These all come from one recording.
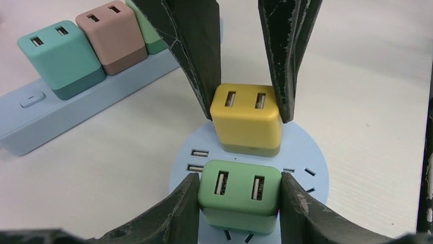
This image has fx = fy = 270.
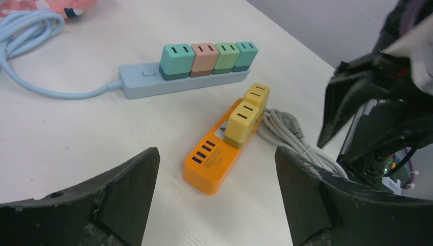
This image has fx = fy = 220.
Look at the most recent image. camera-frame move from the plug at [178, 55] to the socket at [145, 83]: 47 mm to the left, 36 mm down and 11 mm forward
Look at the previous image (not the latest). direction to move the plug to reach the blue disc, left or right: right
